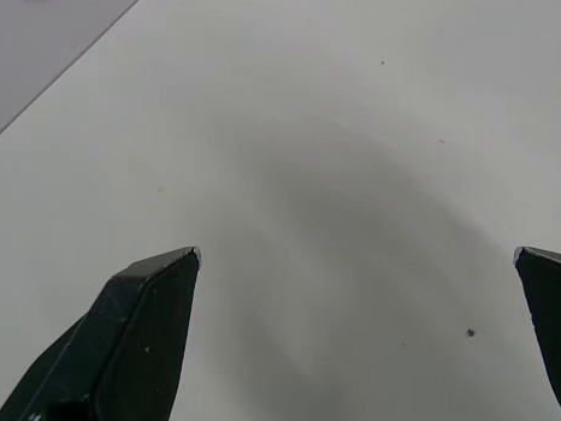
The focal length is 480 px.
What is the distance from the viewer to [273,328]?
0.154m

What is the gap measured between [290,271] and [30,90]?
18.7 cm

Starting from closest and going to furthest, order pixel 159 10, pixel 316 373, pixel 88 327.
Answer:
pixel 88 327
pixel 316 373
pixel 159 10

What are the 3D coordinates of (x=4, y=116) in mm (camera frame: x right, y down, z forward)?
(-144, -49, 263)

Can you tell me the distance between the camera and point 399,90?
176 mm

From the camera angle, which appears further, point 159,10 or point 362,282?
point 159,10

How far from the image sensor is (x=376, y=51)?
7.36 inches

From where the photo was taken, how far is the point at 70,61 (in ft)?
0.847

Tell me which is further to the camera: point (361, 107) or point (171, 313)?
point (361, 107)

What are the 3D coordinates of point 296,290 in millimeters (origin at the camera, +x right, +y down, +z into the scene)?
(5, 27, 158)

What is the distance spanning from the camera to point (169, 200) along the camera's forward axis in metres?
0.196

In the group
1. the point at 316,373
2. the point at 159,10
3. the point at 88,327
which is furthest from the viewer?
the point at 159,10

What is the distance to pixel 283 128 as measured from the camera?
0.618ft

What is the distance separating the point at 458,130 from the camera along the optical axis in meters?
0.160

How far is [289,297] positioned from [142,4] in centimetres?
17.9

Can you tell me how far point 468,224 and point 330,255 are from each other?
46 millimetres

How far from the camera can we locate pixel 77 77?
0.826 feet

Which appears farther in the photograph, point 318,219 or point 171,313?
point 318,219

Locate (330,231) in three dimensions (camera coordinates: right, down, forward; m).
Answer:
(0.017, 0.007, 0.163)

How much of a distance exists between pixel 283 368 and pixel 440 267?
0.058m

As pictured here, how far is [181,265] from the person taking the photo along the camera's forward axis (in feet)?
0.309

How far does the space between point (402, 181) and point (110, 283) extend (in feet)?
0.361

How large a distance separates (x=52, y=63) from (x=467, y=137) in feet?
0.712
